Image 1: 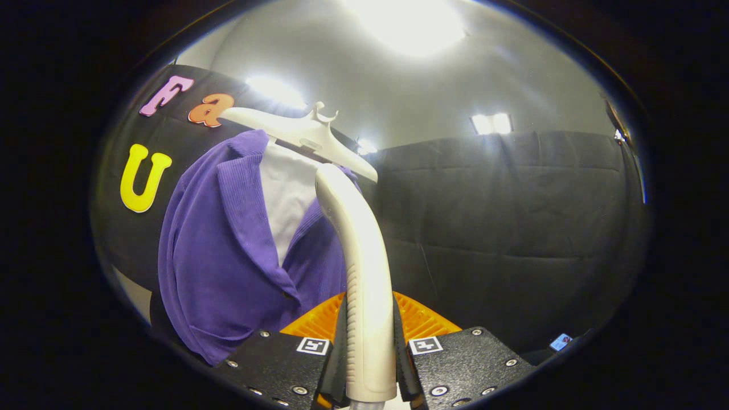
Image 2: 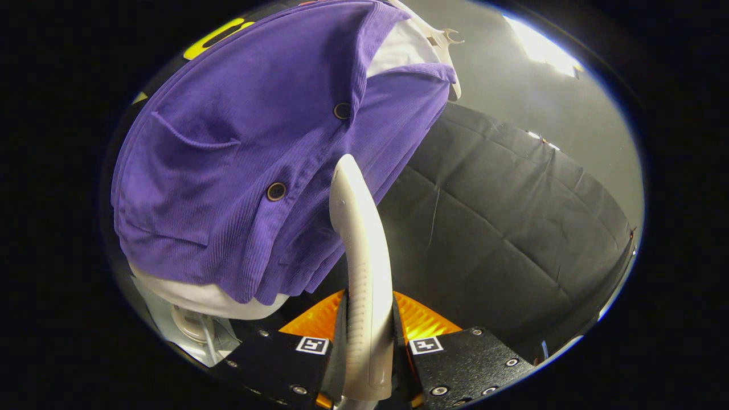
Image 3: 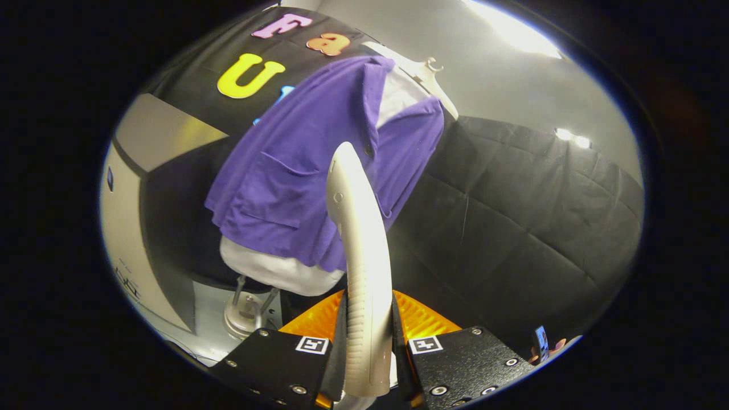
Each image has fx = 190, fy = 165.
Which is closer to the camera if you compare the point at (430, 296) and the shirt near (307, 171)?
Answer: shirt near (307, 171)
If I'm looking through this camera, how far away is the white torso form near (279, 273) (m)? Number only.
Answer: 0.293
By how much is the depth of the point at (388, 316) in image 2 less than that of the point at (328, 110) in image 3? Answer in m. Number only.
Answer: 0.154
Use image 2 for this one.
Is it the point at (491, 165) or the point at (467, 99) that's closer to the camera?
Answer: point at (491, 165)
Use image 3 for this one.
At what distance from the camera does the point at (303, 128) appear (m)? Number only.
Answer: 0.238
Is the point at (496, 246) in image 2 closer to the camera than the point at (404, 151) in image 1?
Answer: yes
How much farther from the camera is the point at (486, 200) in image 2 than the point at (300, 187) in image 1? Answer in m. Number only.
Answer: 0.203
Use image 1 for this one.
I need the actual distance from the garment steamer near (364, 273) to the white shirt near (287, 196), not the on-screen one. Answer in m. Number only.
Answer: 0.224
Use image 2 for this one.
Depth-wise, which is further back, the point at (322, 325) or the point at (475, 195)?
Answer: point at (475, 195)
